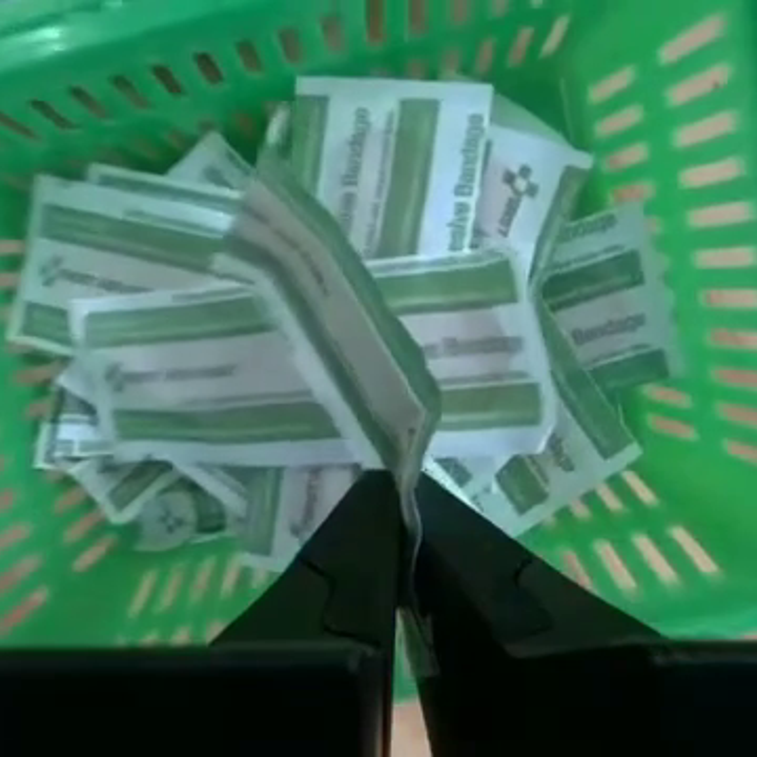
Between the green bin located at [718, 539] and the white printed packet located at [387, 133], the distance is 9.0cm.
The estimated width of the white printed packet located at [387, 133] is 3.1cm.
